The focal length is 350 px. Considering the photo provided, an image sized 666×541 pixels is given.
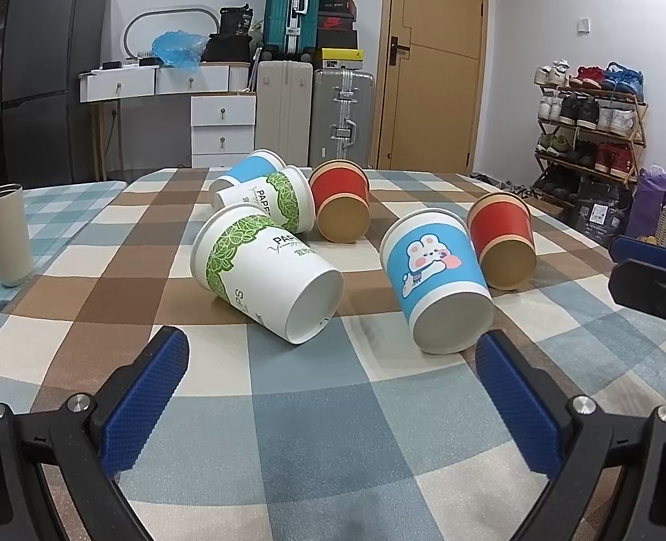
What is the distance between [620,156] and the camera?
1491mm

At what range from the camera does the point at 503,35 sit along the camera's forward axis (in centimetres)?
221.2

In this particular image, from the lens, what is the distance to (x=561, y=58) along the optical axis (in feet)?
5.802

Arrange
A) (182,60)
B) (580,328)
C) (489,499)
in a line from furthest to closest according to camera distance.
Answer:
(182,60) > (580,328) > (489,499)

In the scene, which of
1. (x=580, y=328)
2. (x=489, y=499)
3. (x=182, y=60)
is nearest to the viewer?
(x=489, y=499)

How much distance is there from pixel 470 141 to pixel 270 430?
9.986 ft

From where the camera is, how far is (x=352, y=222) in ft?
1.259

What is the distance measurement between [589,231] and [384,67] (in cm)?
182.0

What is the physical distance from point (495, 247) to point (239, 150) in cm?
178.3

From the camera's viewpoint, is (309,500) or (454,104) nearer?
(309,500)

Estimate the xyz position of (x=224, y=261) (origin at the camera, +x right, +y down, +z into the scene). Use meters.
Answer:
(-0.078, -0.005, 0.240)

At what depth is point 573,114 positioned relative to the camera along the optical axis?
1742 millimetres

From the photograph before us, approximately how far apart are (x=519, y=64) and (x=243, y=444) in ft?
10.182

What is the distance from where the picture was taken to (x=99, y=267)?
0.306 m

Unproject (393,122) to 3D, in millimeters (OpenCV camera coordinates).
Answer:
(463, -1123, 2432)

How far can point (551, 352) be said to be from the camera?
0.775ft

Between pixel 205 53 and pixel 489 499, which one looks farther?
pixel 205 53

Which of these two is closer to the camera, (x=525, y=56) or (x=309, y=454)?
(x=309, y=454)

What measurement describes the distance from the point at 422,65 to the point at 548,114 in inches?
40.81

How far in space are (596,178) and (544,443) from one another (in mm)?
2371

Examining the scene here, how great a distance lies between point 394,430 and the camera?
0.602 ft

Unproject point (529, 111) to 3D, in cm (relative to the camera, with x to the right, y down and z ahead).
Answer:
(158.2, -123.1, 222.6)

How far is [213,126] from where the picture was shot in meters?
1.747
